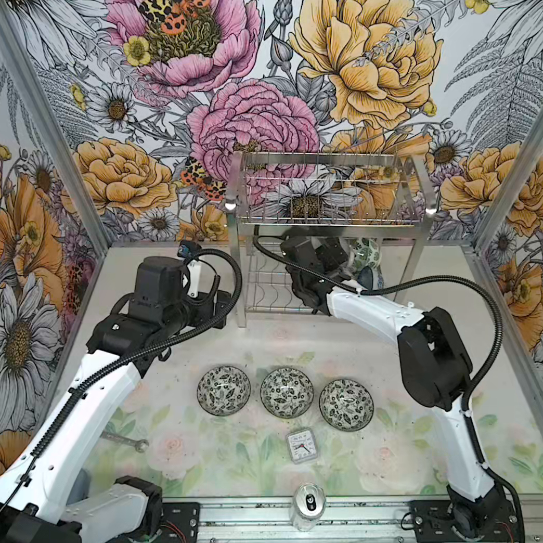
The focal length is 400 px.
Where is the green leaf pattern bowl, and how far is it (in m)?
(363, 250), 1.141 m
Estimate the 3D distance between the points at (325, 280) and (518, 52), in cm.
66.6
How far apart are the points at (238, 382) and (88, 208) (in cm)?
66.0
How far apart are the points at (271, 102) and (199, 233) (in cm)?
47.2
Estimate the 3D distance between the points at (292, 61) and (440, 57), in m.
0.325
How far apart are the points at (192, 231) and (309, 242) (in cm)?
56.9
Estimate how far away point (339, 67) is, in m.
0.878
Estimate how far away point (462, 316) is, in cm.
106.9
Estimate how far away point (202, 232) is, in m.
1.233
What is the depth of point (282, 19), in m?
0.806
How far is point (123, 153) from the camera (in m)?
1.019
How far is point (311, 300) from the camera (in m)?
0.749
